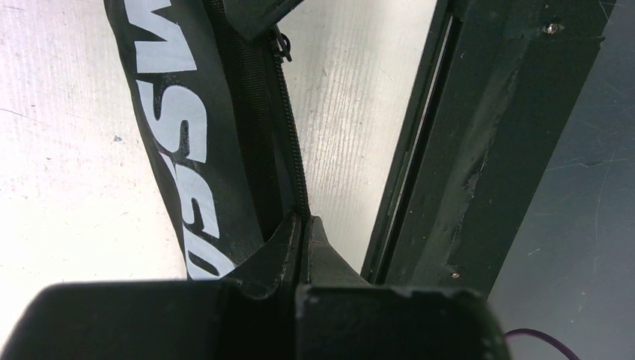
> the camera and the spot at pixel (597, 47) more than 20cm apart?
Yep.
